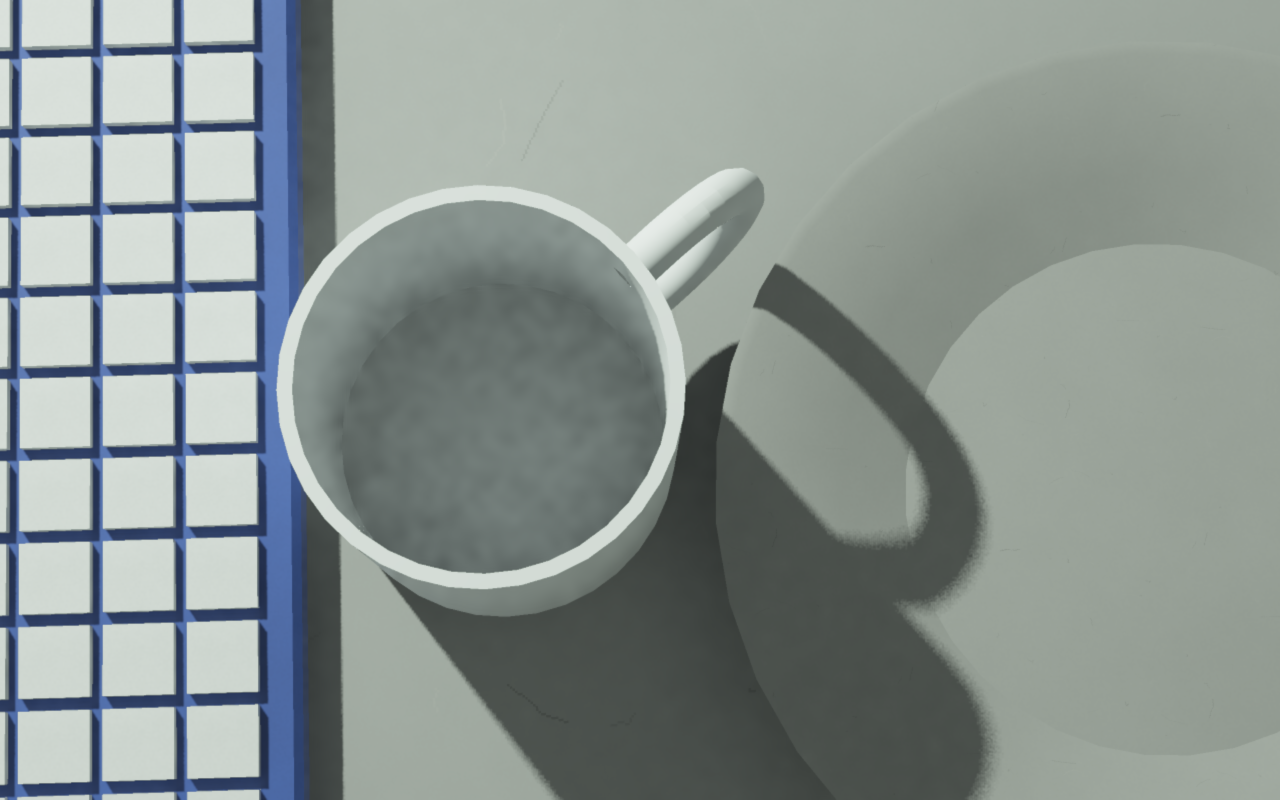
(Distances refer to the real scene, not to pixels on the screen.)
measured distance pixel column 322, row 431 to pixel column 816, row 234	12.3 cm.
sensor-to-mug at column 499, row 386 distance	57.9 cm.
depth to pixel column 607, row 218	59.0 cm.
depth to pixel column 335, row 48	59.5 cm.
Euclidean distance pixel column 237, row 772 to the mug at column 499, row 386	10.7 cm.
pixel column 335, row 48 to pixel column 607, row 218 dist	7.8 cm.
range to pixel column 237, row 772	55.3 cm.
